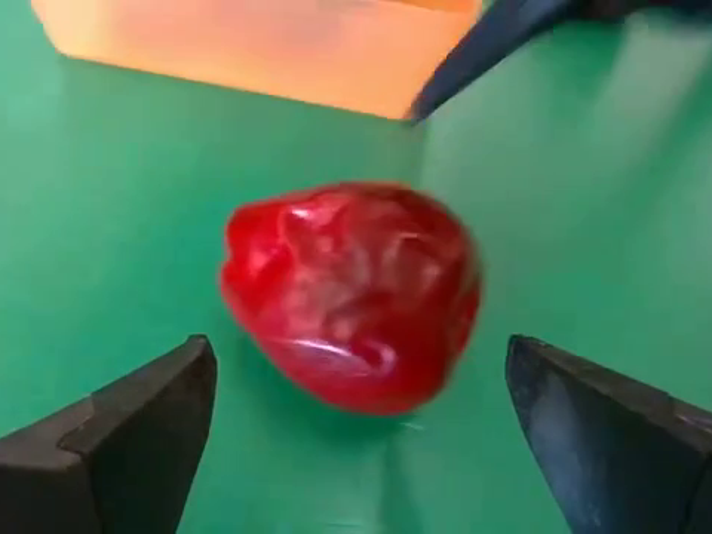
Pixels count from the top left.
Question: Between the spot at x=499, y=503 and the spot at x=236, y=174, which is at greater depth? Tell me briefly.
Answer: The spot at x=236, y=174, it's more distant.

Question: If I drew a straight line from the spot at x=54, y=263 to the spot at x=236, y=174, how long would it be? Answer in metres. Tell me briefly.
Answer: Close to 0.093 m.

Question: What's the length of the vector from the spot at x=401, y=152 to the spot at x=273, y=352? Answer in metres. Tell me briefly.
Answer: ~0.161 m

Question: Measure how much further back the spot at x=54, y=263 is relative to the spot at x=206, y=370. Answer in metres. Tell me briefly.
Answer: It's 0.096 m deeper.

